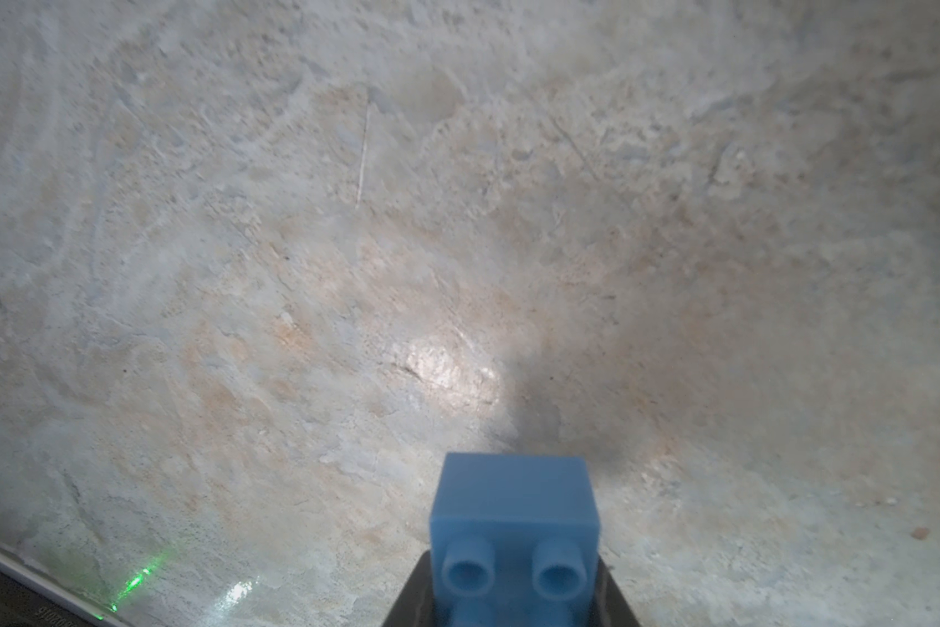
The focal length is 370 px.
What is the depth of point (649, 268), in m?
0.093
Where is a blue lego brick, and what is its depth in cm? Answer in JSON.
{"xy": [513, 516], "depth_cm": 7.2}
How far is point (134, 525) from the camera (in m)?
0.166
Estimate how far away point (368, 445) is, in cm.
12.7
